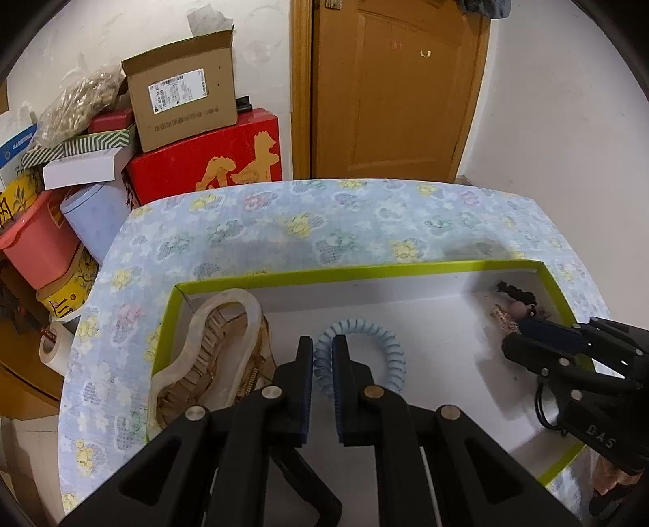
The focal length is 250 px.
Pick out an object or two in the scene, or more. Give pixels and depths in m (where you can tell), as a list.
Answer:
- light-blue spiral hair tie (390, 349)
- wooden door (398, 89): 0.669 m

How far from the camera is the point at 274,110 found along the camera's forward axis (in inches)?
24.78

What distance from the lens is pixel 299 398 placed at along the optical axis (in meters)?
0.073

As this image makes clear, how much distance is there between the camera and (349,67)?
0.557 metres

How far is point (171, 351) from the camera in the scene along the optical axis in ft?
0.357

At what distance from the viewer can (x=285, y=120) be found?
0.669m

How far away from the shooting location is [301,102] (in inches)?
24.69

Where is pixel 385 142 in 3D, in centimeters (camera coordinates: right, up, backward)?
(24.6, 52.0, -83.8)

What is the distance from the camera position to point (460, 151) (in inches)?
40.35

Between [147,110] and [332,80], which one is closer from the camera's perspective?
[147,110]

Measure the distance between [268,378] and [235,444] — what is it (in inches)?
2.51

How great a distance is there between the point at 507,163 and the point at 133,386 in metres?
1.421

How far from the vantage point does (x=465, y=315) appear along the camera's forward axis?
6.02 inches

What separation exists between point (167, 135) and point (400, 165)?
888 mm

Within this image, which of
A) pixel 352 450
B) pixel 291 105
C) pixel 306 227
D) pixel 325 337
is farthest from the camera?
pixel 291 105

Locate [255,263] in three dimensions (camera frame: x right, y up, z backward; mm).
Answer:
(-49, 11, -182)

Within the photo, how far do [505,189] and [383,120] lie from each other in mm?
735

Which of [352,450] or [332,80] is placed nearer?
[352,450]
